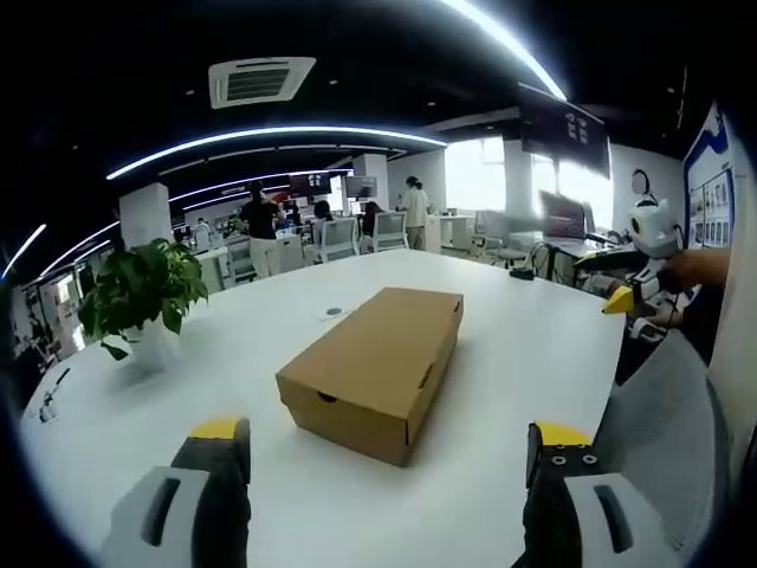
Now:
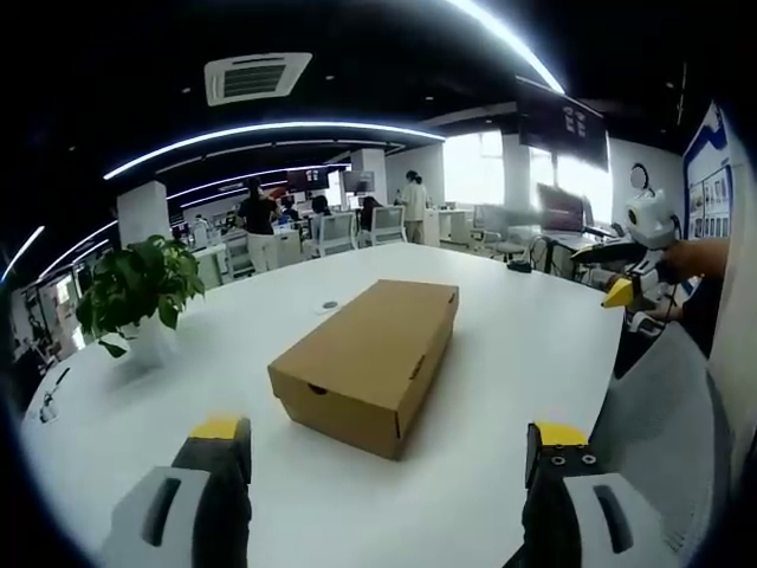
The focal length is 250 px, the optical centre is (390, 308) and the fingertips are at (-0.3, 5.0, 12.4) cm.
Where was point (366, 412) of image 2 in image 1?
[375, 420]
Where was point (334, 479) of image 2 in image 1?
[340, 486]
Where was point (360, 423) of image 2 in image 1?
[368, 430]
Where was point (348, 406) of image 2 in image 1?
[357, 414]
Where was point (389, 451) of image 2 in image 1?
[397, 458]
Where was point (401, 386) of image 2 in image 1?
[410, 395]
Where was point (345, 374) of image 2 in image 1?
[354, 382]
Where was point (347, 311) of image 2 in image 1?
[353, 319]
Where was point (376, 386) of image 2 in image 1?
[385, 394]
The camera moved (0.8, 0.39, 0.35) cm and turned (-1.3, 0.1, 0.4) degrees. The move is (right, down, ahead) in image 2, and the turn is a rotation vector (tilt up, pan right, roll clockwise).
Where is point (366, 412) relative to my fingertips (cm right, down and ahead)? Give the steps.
Match in image 1: (375, 420)
Lens distortion: small
Corrected for the turn = (375, 420) rotated by (1.3, -0.1, -0.4) degrees = (375, 413)
Disparity in x = 375 − 366 = 9 px, too small to triangulate
Depth ≈ 20.6 cm
Right of the camera ≈ -2.2 cm
Down from the camera ≈ 9.1 cm
Offset = (right, down, depth) − fingertips = (-2.2, 9.1, 20.6) − (-0.3, 5.0, 12.4) = (-1.9, 4.1, 8.2) cm
Between the fingers? no
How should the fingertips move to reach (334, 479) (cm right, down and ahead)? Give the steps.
Match in image 1: (340, 486)
Lens distortion: too large to triangulate
Depth ≈ 21.1 cm
Right of the camera ≈ -5.9 cm
Down from the camera ≈ 17.8 cm
Offset = (right, down, depth) − fingertips = (-5.9, 17.8, 21.1) − (-0.3, 5.0, 12.4) = (-5.6, 12.8, 8.7) cm
Between the fingers? no
